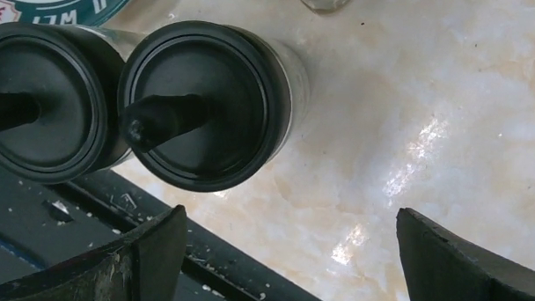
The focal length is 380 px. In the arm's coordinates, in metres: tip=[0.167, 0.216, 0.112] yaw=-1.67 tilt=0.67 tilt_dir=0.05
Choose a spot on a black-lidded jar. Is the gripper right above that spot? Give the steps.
Black-lidded jar: at (214, 83)
Where the gripper would land: (311, 162)
Gap right in the image ~ -0.025 m
Gap up in the image ~ 0.050 m
Image right, in the arm's axes = (cos(yaw), sin(yaw)) = (cos(-1.67), sin(-1.67)) = (-0.099, -0.995)
Image up, in the arm's axes = (-sin(yaw), cos(yaw)) = (0.995, -0.099)
Move = gap right * image right + gap up * image up = -0.025 * (-0.099, -0.995) + 0.050 * (0.995, -0.099) = (0.052, 0.020) m
New position = tip + move = (0.167, 0.216) + (0.052, 0.020) = (0.219, 0.236) m
Distance to move = sqrt(0.052**2 + 0.020**2) = 0.056 m
Lined up (within 0.02 m)? 0.056 >= 0.02, so no
